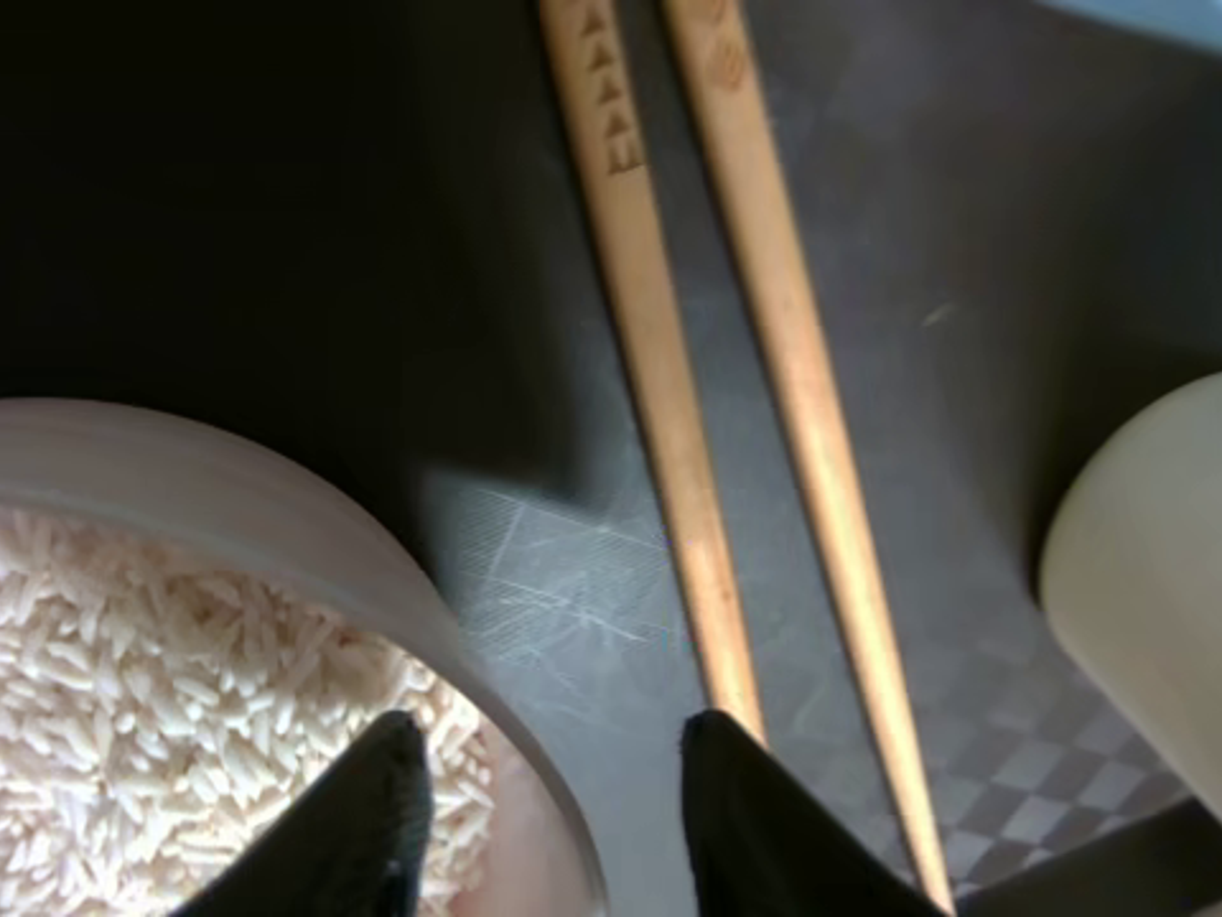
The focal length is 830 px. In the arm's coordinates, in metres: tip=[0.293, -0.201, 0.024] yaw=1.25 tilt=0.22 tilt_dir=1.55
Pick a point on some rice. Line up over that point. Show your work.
Rice: pixel (108, 696)
Going straight down, the gripper lands at: (500, 615)
Error right in the picture ~ -0.052 m
Error up in the picture ~ -0.002 m
Picture right, in the arm's axes = (cos(yaw), sin(yaw)) = (cos(1.25), sin(1.25)) = (0.315, 0.949)
Picture up, in the arm's axes = (-sin(yaw), cos(yaw)) = (-0.949, 0.315)
Move = error right * picture right + error up * picture up = -0.052 * (0.315, 0.949) + (-0.002) * (-0.949, 0.315) = (-0.014, -0.050) m
Target = tip + move = (0.293, -0.201) + (-0.014, -0.050) = (0.279, -0.251) m
Length of the move = sqrt((-0.014)**2 + (-0.050)**2) = 0.052 m
Lined up before the move (within 0.02 m)? 0.052 >= 0.02, so no
